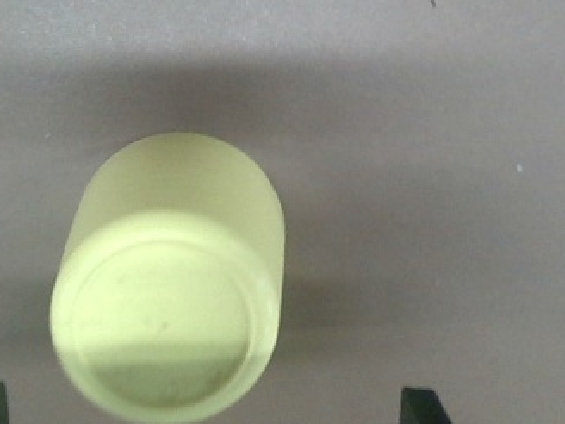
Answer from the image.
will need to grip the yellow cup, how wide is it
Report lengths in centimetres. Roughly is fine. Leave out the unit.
5

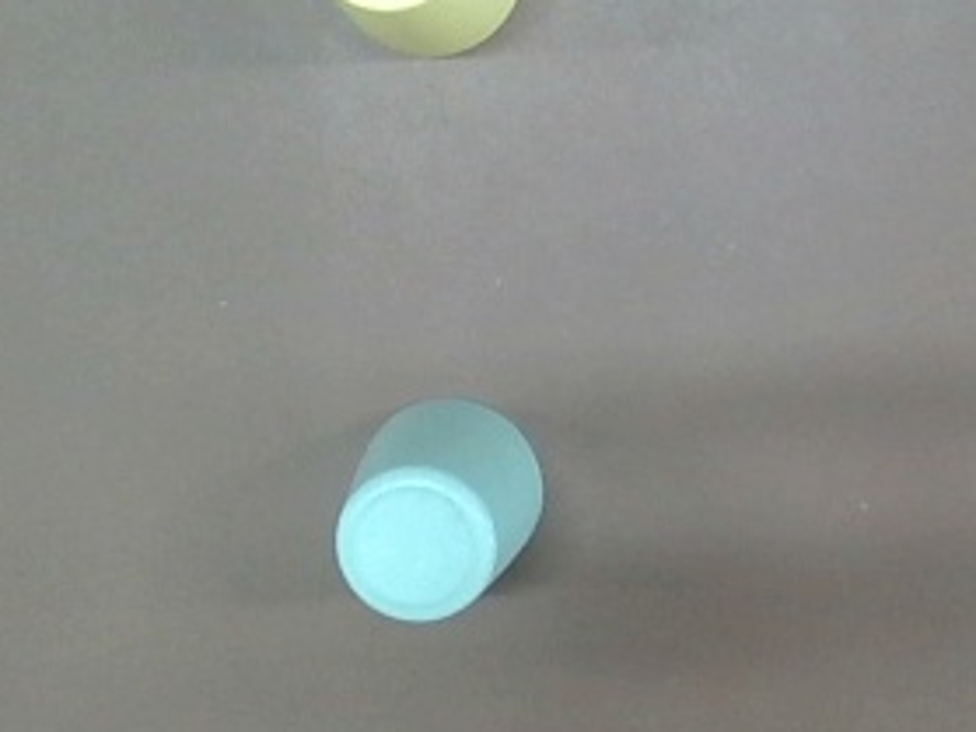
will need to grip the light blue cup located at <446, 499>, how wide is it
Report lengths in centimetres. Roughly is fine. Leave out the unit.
7

